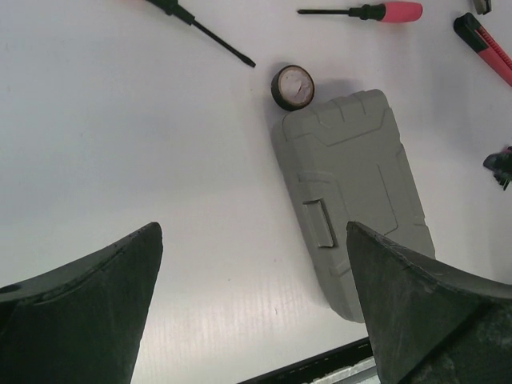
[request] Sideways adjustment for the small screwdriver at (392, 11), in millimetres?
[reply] 154 mm to the right
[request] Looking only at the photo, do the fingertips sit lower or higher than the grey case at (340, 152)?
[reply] Lower
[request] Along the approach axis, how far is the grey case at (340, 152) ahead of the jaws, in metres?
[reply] 0.118 m
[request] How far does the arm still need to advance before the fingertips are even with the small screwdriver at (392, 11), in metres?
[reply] 0.295 m
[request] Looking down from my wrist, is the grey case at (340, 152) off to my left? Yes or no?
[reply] No
